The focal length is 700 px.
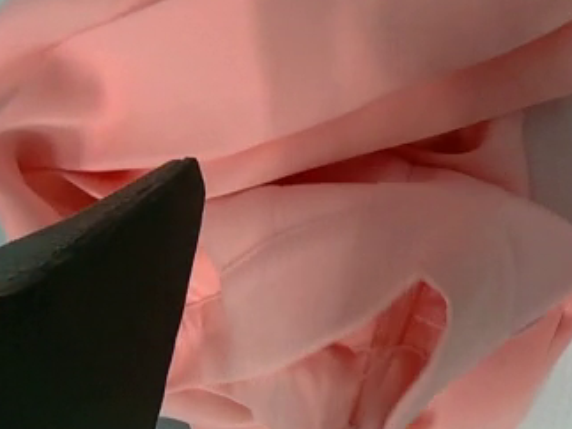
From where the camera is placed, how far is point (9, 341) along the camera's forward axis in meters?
0.087

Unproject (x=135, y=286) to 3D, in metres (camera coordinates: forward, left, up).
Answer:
(0.120, 0.024, -0.012)

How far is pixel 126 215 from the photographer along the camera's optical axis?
4.58 inches

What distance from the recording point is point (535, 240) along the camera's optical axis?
20.7cm

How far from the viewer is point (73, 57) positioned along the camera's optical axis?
0.227 metres

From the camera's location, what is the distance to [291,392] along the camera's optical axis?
236 millimetres

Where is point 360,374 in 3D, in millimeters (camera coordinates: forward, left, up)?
(233, -25, -53)

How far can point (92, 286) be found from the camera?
10.6 cm

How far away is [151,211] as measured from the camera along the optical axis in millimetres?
124

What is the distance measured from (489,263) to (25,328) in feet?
0.487

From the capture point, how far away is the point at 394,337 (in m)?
0.227

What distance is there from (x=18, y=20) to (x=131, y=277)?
143 millimetres

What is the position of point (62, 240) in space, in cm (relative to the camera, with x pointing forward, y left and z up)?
(10.5, 3.1, -0.3)

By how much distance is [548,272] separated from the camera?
0.206 metres
